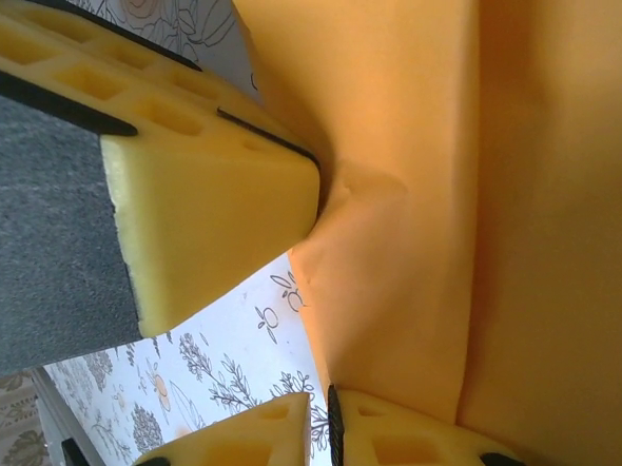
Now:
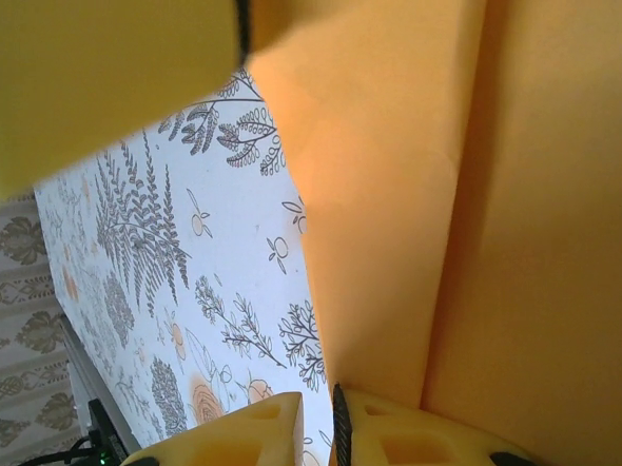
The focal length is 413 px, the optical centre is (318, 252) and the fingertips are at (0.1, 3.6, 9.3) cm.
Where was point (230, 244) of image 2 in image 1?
[216, 308]
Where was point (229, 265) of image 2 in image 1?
[216, 326]
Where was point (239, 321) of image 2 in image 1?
[228, 381]
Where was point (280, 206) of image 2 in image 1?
[269, 279]
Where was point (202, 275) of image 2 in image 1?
[187, 333]
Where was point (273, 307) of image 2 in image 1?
[264, 372]
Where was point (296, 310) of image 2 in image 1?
[288, 379]
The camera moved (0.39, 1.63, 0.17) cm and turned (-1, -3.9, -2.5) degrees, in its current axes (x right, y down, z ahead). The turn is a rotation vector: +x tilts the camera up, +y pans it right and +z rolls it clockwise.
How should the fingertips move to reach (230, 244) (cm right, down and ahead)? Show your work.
In image 1: (216, 308)
Lens distortion: small
Without the rotation = (216, 308) rotated by (1, 3.9, 2.5) degrees = (243, 296)
Shift in y = 296 - 244 = 52 px
Pixels from centre = 296 - 252 = 44 px
Depth = (focal length * move down - pixels from centre * move ahead) / shift = (413 * 1.63 - 44 * 0.17) / 52 = (673.19 - 7.48) / 52 = 665.71 / 52 = 12.8 cm
Right of the camera = (x - centre x) * depth / focal length = (230 - 318) * 12.8 / 413 = -2.7 cm
Down from the camera = (y - centre y) * depth / focal length = (244 - 252) * 12.8 / 413 = -0.2 cm
Offset = (right, down, depth) - fingertips = (-2.7, -0.2, 12.8) - (0.1, 3.6, 9.3) = (-2.8, -3.8, 3.5) cm
Between the fingers? no
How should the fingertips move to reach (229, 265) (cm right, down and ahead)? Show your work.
In image 1: (216, 326)
Lens distortion: small
Without the rotation = (216, 326) rotated by (1, 3.9, 2.5) degrees = (243, 314)
Shift in y = 314 - 265 = 49 px
Pixels from centre = 314 - 252 = 62 px
Depth = (focal length * move down - pixels from centre * move ahead) / shift = (413 * 1.63 - 62 * 0.17) / 49 = (673.19 - 10.54) / 49 = 662.65 / 49 = 13.5 cm
Right of the camera = (x - centre x) * depth / focal length = (229 - 318) * 13.5 / 413 = -2.9 cm
Down from the camera = (y - centre y) * depth / focal length = (265 - 252) * 13.5 / 413 = 0.4 cm
Offset = (right, down, depth) - fingertips = (-2.9, 0.4, 13.5) - (0.1, 3.6, 9.3) = (-3.0, -3.2, 4.2) cm
Between the fingers? no
